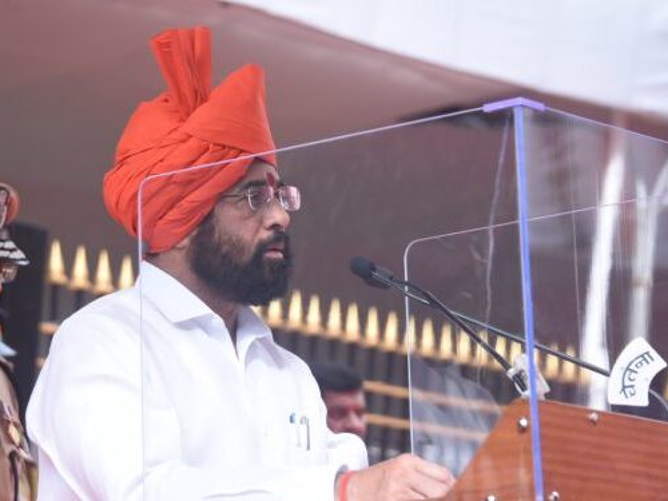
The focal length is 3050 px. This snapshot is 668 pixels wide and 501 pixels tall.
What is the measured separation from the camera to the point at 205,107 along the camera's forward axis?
5.73 meters

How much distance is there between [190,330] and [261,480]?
586 millimetres

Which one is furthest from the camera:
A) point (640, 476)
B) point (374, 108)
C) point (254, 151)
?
point (374, 108)

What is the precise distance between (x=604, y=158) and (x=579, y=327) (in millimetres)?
297

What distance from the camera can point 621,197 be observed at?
514cm

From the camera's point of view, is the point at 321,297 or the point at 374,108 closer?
the point at 321,297

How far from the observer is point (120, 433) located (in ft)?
16.8

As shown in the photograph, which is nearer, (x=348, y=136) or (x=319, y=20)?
(x=348, y=136)

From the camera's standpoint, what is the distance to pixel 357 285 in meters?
4.75

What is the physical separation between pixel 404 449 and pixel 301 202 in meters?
0.50

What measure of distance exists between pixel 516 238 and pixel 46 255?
6675 mm

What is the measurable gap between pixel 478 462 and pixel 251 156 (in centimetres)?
99

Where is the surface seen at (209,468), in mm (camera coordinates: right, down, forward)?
(-203, 355, 4969)

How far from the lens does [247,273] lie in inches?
200

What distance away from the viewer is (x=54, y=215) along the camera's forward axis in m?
12.7

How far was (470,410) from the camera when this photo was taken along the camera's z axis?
452 centimetres

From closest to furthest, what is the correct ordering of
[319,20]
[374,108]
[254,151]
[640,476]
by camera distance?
[640,476] < [254,151] < [319,20] < [374,108]

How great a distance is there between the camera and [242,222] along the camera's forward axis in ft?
16.9

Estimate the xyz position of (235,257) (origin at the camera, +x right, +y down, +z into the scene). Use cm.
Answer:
(-17, 1, 518)

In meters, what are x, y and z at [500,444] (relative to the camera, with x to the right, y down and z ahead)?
(0.23, 0.27, 4.24)

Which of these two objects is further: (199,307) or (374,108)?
(374,108)

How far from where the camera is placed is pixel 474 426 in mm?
4447

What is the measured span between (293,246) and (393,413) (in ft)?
1.23
